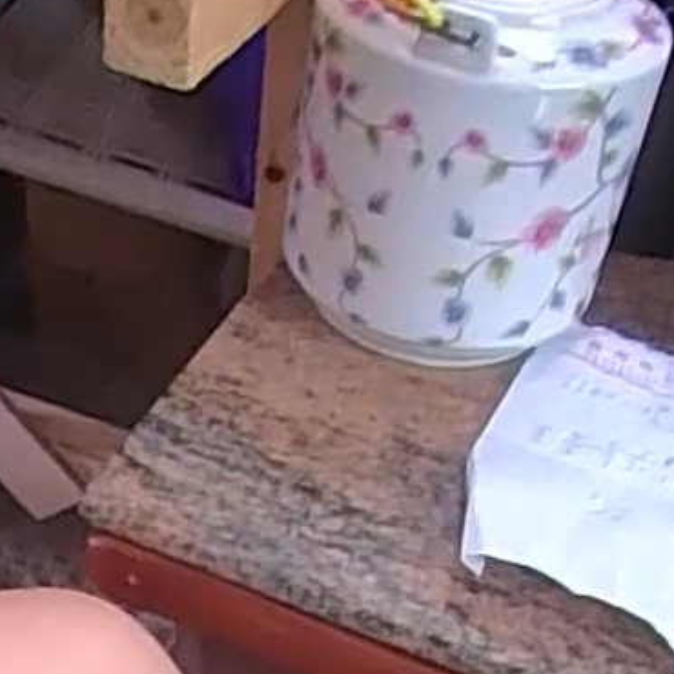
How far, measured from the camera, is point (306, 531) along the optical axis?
1.728ft

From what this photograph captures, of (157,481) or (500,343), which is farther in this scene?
(500,343)

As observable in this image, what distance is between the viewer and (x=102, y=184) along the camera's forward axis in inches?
43.16

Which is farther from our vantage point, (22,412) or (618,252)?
(22,412)

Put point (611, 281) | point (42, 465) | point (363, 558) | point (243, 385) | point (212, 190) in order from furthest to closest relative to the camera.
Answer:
point (212, 190), point (42, 465), point (611, 281), point (243, 385), point (363, 558)

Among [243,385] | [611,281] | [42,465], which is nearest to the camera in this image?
[243,385]

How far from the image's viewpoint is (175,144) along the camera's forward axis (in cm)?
108.2

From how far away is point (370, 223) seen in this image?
0.580 meters

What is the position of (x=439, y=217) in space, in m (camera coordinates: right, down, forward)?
(0.043, -0.050, 0.564)

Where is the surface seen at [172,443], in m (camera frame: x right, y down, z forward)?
(-0.072, 0.046, 0.562)

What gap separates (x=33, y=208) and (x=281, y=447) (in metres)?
0.809

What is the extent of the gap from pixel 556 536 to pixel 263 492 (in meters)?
0.121

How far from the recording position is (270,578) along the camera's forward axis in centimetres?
50.8

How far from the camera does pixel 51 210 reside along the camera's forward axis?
1297 millimetres

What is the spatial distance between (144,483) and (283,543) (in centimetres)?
6.6

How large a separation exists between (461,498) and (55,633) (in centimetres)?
18.4

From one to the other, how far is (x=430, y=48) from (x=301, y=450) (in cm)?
17.4

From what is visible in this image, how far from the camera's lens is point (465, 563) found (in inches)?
20.10

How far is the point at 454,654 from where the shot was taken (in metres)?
0.491

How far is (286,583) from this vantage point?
504mm

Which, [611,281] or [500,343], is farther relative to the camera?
[611,281]

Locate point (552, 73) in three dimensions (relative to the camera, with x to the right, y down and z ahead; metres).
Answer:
(0.085, -0.104, 0.539)

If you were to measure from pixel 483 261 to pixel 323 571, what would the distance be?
15.6 centimetres
